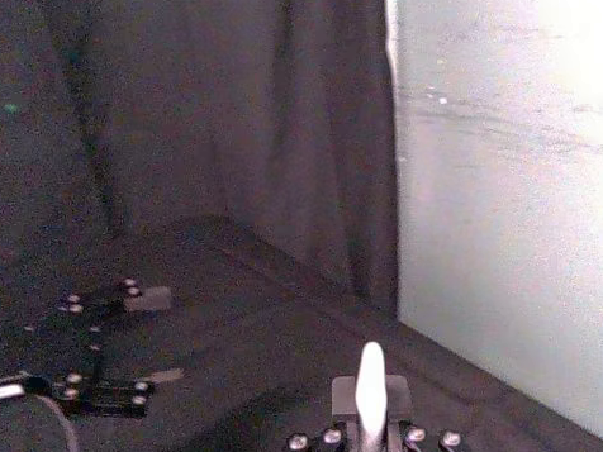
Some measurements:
I'd like to know how much farther the spot at pixel column 533, row 9 is than the spot at pixel column 222, row 439 from where the camera is. In cm, please. -> approximately 18.9cm
Checking: how far is the spot at pixel column 47, row 184 from my camera right now, in cm? -> approximately 75.4cm
How far does the spot at pixel column 9, row 182 lie from the point of view of this shot, in cm? -> approximately 72.9cm
Depth reading at the spot at pixel column 34, row 46, in cm? -> approximately 67.6cm
Next, the distance between the spot at pixel column 47, row 184 and the spot at pixel column 222, row 439. In cm, please. -> approximately 50.9cm
How far back from the lens is the spot at pixel column 365, row 210, in cm? -> approximately 91.5cm
Guess how far the spot at pixel column 101, row 42 is from the lens. In cm, please. -> approximately 71.4cm
